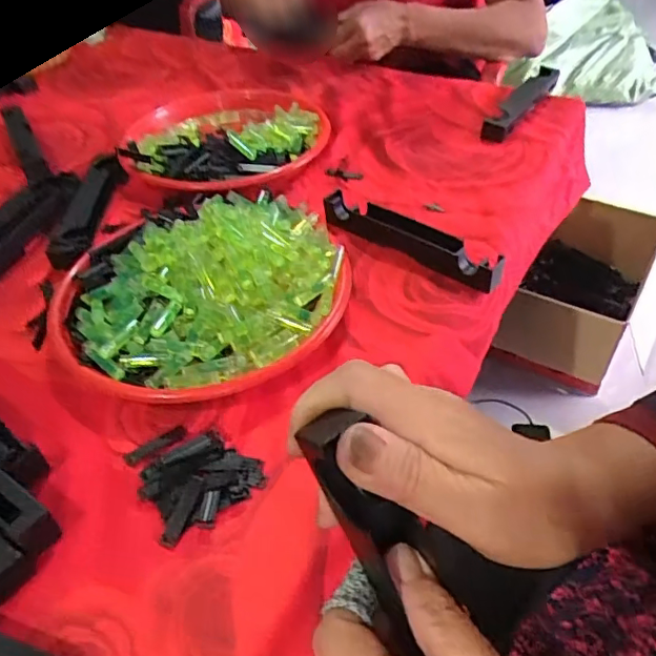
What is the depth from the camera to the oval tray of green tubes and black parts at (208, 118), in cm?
71.0
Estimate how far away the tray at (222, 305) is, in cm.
50.3
